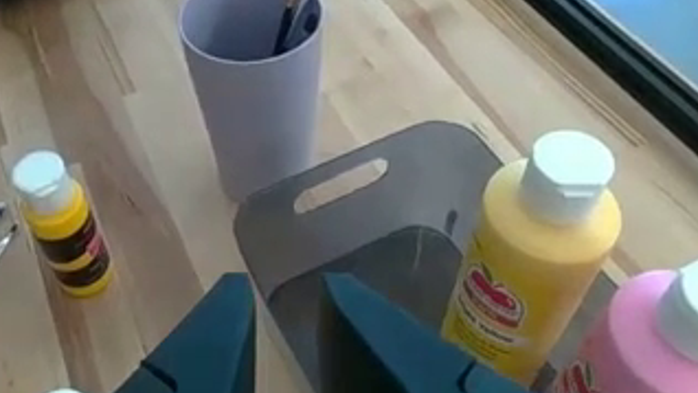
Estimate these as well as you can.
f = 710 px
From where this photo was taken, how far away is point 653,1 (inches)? Its depth is about 76.6 in.
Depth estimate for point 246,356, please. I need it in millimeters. It's 78 mm away.
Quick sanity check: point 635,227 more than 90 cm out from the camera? No
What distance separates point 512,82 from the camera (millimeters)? Depth: 519 mm.
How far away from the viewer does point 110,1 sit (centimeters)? Approximately 56.3 cm.
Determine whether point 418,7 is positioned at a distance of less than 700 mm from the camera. Yes
